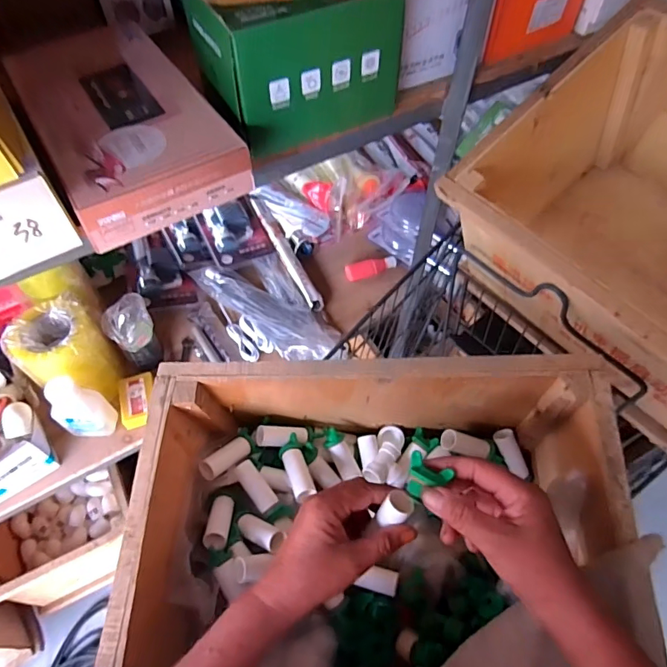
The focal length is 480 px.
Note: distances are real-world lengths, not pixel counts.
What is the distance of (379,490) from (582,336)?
13.50 inches

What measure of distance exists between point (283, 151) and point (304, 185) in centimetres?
54.8

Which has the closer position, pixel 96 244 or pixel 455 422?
pixel 96 244

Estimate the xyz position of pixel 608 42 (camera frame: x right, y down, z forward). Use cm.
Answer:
(31.3, -33.0, 56.9)

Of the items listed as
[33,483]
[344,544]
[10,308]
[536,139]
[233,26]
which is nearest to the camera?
[344,544]

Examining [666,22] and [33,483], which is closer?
[666,22]

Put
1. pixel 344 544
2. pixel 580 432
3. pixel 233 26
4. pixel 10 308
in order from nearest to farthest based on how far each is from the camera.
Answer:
1. pixel 344 544
2. pixel 580 432
3. pixel 233 26
4. pixel 10 308

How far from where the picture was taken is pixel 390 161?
128.1cm

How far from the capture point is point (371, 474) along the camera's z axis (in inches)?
20.52

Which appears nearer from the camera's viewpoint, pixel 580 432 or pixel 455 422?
pixel 580 432

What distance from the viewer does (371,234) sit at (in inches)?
46.50

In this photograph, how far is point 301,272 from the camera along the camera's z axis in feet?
3.544

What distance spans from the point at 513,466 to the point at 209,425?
34.5 centimetres

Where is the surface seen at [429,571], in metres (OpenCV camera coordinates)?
(0.098, 0.243, 0.481)

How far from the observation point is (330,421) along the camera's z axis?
1.835 ft

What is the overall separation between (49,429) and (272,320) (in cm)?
46.3

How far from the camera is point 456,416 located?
53.5 cm

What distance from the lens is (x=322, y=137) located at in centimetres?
61.3

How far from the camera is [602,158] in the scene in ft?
2.507

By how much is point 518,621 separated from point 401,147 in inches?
47.16

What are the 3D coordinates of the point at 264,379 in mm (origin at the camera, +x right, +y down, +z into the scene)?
(-64, 44, 446)

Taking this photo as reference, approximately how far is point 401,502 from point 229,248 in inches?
33.38

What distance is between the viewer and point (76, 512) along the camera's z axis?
3.744 ft
